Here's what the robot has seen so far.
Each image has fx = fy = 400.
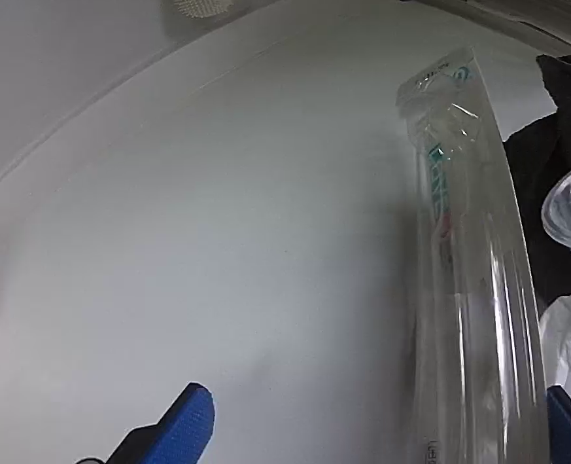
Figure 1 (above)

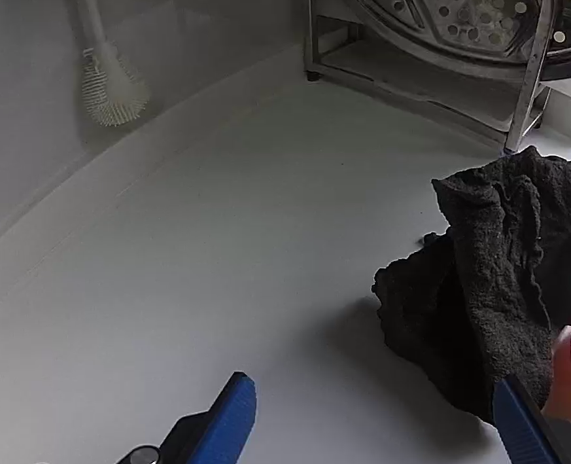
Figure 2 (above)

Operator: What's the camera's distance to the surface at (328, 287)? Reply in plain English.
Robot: It's roughly 22.2 centimeters from the lens.
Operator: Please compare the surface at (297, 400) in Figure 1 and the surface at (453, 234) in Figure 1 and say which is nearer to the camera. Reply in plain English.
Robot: The surface at (453, 234) in Figure 1 is closest.
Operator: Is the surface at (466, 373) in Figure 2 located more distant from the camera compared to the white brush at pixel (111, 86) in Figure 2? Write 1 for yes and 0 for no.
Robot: 0
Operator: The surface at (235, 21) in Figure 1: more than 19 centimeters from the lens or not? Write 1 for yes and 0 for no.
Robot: 1
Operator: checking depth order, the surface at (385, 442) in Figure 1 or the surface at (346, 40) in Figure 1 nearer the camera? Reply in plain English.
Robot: I'd say the surface at (385, 442) in Figure 1.
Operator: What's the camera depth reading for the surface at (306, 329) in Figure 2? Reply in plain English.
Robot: It's about 20.7 centimeters away.
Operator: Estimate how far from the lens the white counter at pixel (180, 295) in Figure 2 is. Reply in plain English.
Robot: Its depth is about 23.4 centimeters.
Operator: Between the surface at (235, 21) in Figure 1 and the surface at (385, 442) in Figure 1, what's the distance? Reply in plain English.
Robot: I'd say 30.7 centimeters.
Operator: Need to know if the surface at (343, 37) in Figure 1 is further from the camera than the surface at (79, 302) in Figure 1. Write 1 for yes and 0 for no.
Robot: 1
